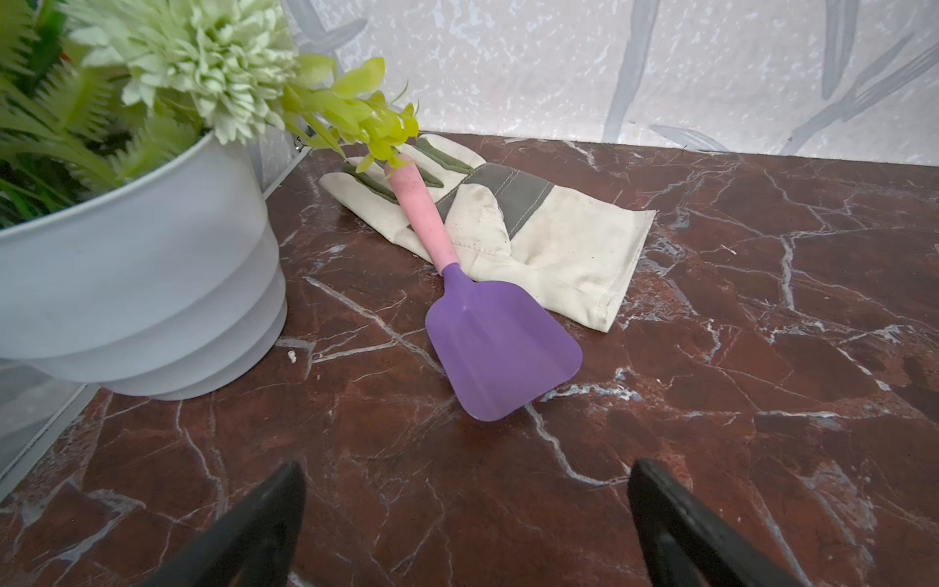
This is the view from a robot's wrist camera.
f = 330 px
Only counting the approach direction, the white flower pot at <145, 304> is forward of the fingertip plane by 5 cm.
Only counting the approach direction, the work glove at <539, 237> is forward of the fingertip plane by 19 cm.
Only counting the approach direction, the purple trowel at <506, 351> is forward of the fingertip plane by 9 cm.
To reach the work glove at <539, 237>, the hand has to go right.
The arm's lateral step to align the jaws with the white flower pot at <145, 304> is 12 cm left.
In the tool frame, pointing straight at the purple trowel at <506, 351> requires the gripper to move down.
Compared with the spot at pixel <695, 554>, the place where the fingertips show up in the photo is higher.
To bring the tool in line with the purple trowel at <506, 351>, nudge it right.
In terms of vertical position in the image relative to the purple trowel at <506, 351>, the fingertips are further down.
